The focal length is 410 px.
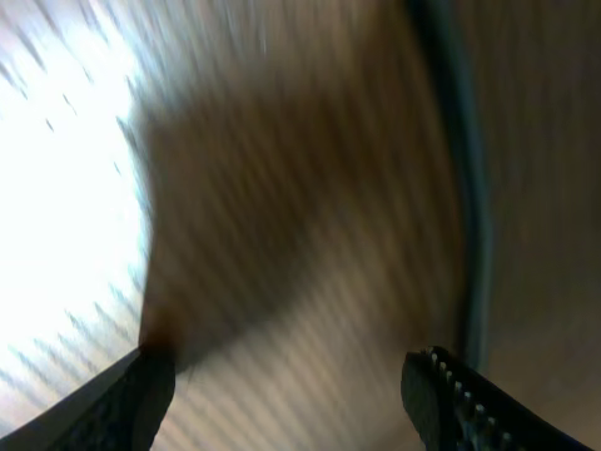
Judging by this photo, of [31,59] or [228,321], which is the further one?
[228,321]

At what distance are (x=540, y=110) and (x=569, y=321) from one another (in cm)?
5.7

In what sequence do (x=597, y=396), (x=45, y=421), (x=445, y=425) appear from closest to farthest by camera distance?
(x=45, y=421)
(x=445, y=425)
(x=597, y=396)

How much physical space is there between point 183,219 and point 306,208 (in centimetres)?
2.3

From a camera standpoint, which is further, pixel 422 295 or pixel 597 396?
pixel 597 396

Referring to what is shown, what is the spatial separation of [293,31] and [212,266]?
45mm

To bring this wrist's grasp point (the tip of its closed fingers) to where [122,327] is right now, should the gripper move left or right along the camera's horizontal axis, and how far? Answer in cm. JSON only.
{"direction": "left", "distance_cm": 3.6}

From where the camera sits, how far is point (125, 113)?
2.57 inches

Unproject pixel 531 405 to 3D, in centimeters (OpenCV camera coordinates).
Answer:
(6.6, 5.1, 11.7)

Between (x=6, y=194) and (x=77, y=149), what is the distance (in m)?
0.017

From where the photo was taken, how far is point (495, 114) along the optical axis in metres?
0.071

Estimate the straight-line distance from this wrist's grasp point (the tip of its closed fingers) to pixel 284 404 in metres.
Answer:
0.017

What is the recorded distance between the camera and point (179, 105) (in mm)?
66

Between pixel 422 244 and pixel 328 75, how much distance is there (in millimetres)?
39

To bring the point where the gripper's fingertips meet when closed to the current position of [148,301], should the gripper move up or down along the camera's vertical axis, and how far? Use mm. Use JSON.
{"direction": "up", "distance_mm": 18}

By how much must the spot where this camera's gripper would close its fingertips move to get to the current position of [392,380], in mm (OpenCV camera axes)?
(27, 6, 9)

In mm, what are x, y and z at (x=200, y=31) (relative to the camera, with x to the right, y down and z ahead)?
(-15, -29, 60)

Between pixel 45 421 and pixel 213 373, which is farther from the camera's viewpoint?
pixel 213 373

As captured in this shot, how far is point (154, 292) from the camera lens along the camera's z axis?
0.083m

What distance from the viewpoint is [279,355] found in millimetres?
97

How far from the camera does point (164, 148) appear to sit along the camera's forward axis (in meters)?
0.069

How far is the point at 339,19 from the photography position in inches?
2.40

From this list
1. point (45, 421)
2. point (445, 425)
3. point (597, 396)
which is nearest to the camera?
point (45, 421)

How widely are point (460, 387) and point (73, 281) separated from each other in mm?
78

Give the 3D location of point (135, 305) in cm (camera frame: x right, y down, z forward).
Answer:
(-3.5, 1.7, 8.5)

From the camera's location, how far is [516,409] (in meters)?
0.066

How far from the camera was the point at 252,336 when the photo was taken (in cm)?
9.2
